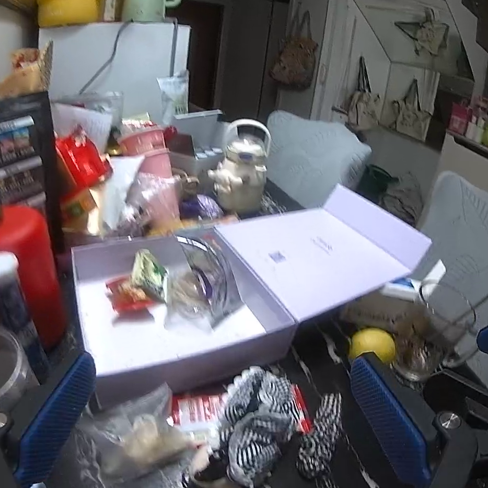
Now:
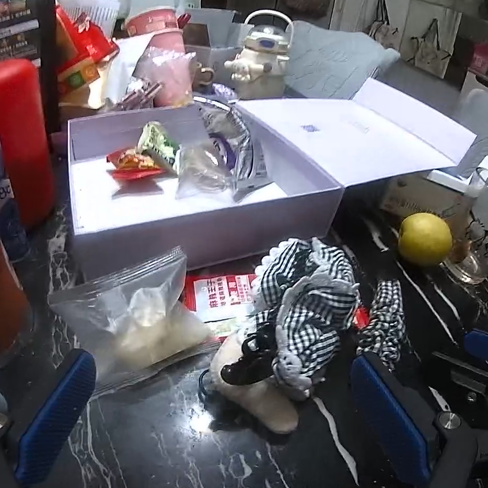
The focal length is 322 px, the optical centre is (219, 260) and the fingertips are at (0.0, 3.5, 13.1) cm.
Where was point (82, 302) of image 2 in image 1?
[100, 425]
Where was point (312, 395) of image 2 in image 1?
[260, 484]
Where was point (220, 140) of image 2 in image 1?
[199, 273]
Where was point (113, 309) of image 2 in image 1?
[121, 430]
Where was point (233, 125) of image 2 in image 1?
[210, 263]
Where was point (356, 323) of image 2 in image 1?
[302, 430]
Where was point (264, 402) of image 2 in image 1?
out of view
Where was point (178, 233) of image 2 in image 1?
[165, 370]
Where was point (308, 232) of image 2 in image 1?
[268, 357]
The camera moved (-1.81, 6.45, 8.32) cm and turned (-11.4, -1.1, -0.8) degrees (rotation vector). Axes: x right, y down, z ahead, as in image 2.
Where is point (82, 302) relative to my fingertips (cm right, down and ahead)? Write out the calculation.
In image 1: (100, 425)
Lens distortion: too large to triangulate
Depth ≈ 17.3 cm
Right of the camera ≈ -7.9 cm
Down from the camera ≈ 2.4 cm
Offset = (right, down, depth) − fingertips = (-7.9, 2.4, 17.3) − (0.0, 3.5, 13.1) = (-7.9, -1.1, 4.2) cm
Between the fingers? no
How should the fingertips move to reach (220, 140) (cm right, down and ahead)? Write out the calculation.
In image 1: (199, 273)
Lens distortion: too large to triangulate
Depth ≈ 33.2 cm
Right of the camera ≈ 0.0 cm
Down from the camera ≈ -13.0 cm
Offset = (right, down, depth) − fingertips = (0.0, -13.0, 33.2) − (0.0, 3.5, 13.1) = (0.0, -16.5, 20.1) cm
Between the fingers? no
